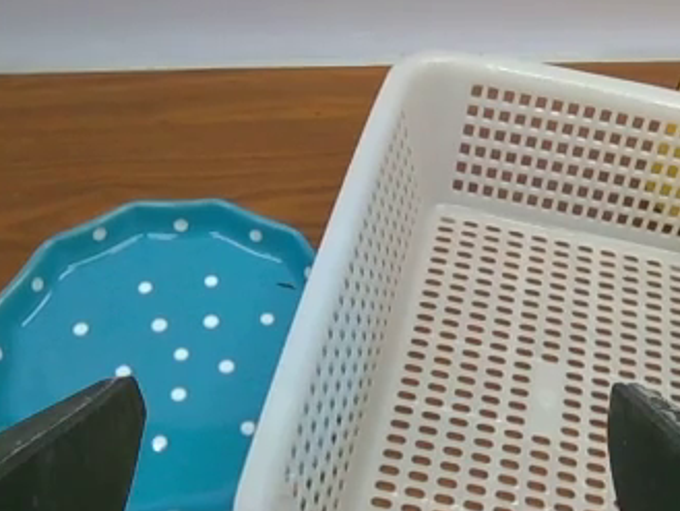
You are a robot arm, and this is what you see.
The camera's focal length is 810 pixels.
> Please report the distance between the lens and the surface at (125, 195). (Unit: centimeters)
~56 centimeters
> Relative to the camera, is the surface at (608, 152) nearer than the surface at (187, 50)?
Yes
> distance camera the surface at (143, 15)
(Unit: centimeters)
~66 centimeters
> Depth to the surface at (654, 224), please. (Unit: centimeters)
~53 centimeters
